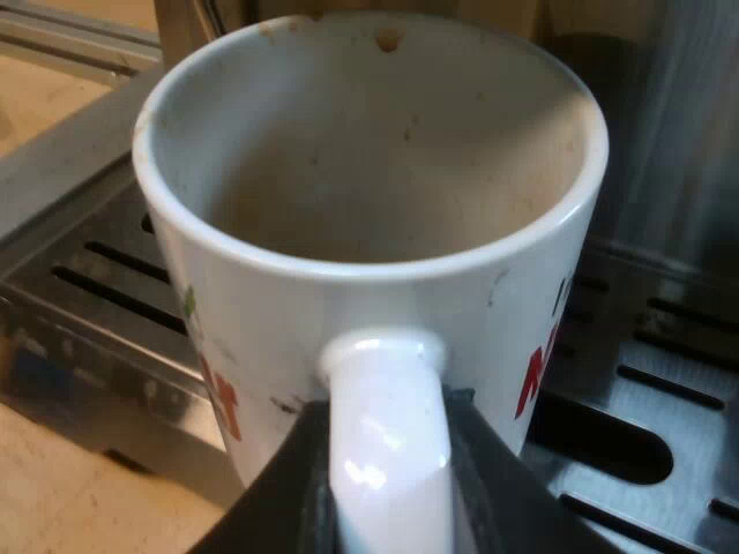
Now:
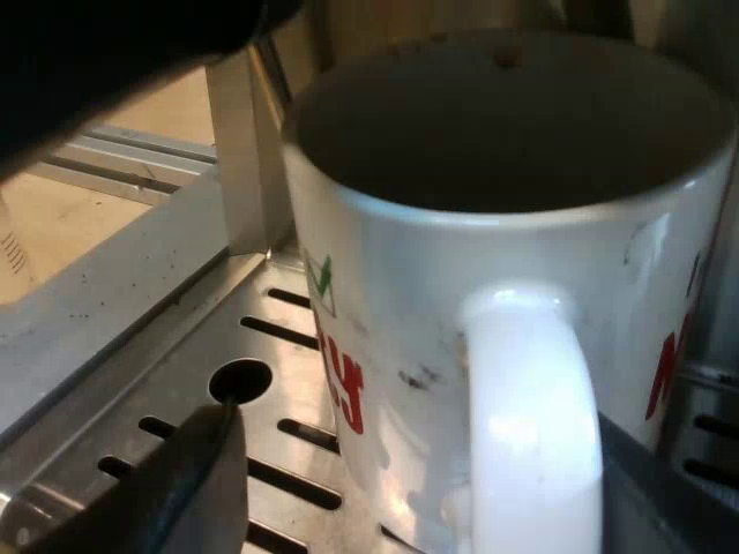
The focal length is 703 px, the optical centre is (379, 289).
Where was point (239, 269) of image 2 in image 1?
hidden
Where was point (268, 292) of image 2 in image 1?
hidden
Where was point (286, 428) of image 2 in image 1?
hidden
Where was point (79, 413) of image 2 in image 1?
[40, 239]
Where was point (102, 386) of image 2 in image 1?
[59, 221]
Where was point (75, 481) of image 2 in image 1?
[32, 282]
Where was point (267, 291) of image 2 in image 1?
hidden
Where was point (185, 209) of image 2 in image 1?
[143, 89]
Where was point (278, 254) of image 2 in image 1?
hidden
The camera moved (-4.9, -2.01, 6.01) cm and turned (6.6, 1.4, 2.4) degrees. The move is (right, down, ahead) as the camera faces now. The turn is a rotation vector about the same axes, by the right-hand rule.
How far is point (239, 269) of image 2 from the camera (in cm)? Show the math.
In image 1: hidden, so can't triangulate
Estimated depth ≈ 27.0 cm
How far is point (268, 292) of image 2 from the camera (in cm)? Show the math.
In image 1: hidden, so can't triangulate
Estimated depth ≈ 25.6 cm
